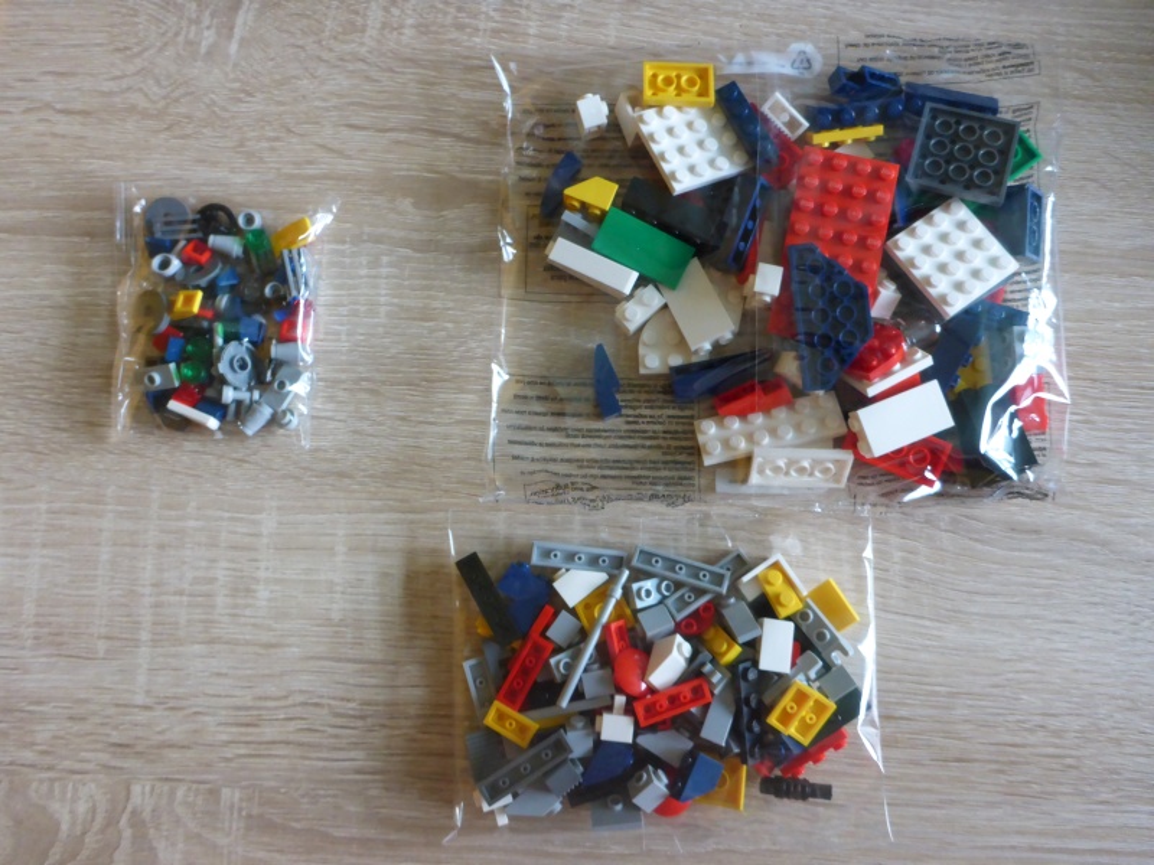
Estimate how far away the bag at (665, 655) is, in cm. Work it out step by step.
Edge pixels: (452, 671), (876, 671)
Real span ~ 13.6 cm
Span in pixels = 876 - 452 = 424 px
Focal length ~ 930 px
Depth = focal length * real span / span in pixels = 930 * 13.6 / 424 = 29.8 cm
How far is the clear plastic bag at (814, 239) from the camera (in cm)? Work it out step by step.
Edge pixels: (499, 258), (1057, 258)
Real span ~ 19.0 cm
Span in pixels = 1057 - 499 = 558 px
Depth = focal length * real span / span in pixels = 930 * 19.0 / 558 = 31.7 cm
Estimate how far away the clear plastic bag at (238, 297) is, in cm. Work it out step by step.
Edge pixels: (219, 202), (219, 433)
Real span ~ 8.0 cm
Span in pixels = 433 - 202 = 231 px
Depth = focal length * real span / span in pixels = 930 * 8.0 / 231 = 32.2 cm
